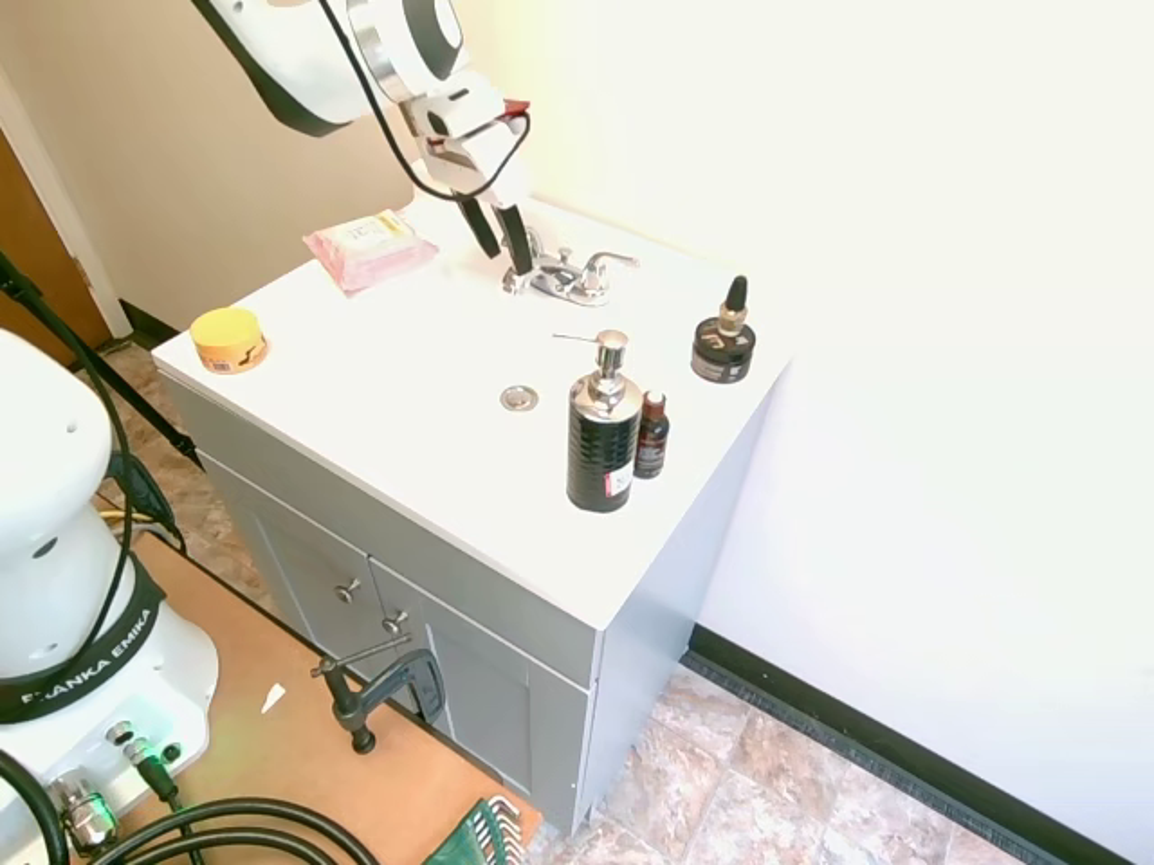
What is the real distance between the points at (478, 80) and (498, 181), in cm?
10.4
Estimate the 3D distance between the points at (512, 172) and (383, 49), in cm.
16.3
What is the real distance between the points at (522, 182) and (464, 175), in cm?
8.4
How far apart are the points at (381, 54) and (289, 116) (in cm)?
10.4
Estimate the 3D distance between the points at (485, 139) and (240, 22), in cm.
22.4
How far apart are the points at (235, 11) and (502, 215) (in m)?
0.297
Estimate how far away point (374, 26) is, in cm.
58.2
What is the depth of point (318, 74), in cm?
60.4
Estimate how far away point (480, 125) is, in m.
0.687
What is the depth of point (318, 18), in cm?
59.1
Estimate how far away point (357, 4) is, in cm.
58.1
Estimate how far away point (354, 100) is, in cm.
62.5
